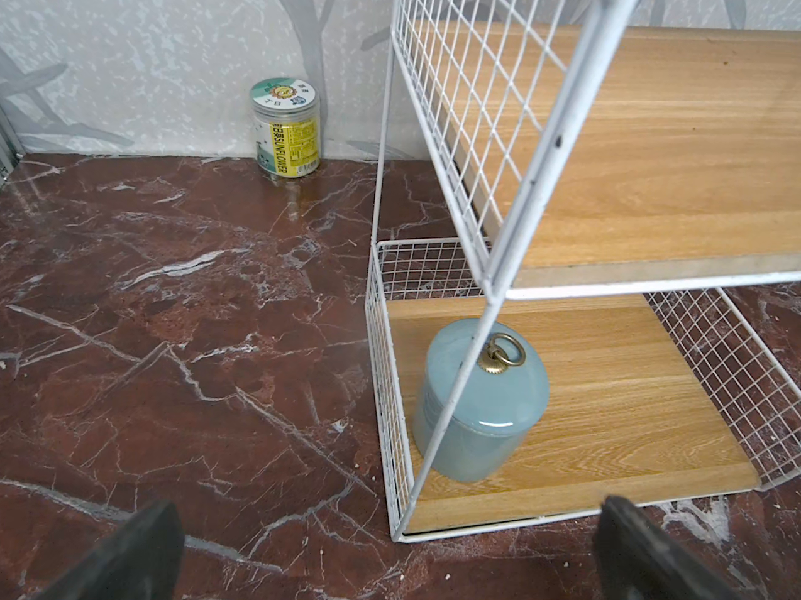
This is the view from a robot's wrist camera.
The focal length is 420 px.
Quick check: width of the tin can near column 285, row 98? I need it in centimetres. 7.5 cm
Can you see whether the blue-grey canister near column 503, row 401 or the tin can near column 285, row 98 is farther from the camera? The tin can
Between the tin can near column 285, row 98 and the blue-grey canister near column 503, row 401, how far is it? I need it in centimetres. 40.6 cm
